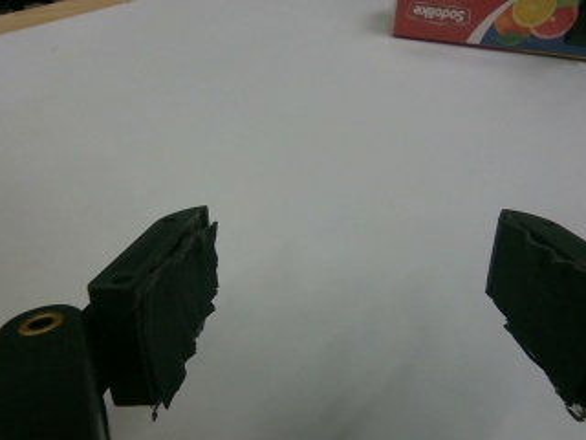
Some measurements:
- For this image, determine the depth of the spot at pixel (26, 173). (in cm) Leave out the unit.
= 23.3
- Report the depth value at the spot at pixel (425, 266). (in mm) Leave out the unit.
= 190
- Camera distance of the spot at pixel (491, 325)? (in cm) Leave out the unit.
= 17.0
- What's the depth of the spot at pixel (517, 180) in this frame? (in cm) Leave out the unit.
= 23.0
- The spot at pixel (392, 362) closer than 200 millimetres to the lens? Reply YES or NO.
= YES
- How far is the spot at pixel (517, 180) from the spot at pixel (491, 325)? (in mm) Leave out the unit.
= 104
